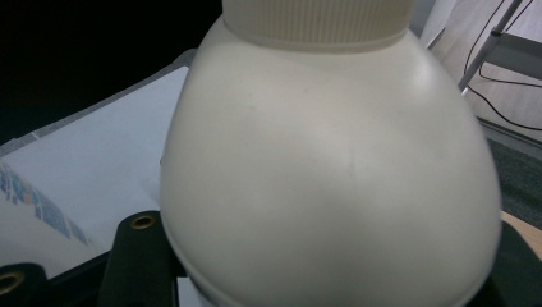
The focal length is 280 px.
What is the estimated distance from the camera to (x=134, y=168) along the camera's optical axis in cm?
38.0

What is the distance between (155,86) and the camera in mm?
501

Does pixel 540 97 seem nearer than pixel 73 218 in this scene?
No

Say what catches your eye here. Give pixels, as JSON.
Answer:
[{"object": "cream bottle", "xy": [326, 173]}]

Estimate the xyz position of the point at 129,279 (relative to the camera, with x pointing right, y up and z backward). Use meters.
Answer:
(-0.031, -0.028, -0.061)

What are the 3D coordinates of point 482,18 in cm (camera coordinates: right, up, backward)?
(165.8, 105.3, -215.8)

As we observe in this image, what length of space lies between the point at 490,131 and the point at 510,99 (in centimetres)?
35.0

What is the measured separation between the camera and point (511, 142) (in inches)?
51.41

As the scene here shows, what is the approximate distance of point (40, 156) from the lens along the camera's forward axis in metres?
0.39

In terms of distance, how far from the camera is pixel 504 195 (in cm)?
112.4

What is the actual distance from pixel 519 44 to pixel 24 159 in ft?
5.66

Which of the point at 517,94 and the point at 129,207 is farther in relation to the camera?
the point at 517,94

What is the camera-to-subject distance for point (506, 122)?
140.3 centimetres

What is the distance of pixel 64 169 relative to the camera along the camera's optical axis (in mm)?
377

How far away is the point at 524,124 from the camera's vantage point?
1390mm

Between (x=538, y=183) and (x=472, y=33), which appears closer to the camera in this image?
(x=538, y=183)

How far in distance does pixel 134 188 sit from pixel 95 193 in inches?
1.91

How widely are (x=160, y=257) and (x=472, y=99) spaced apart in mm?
1871
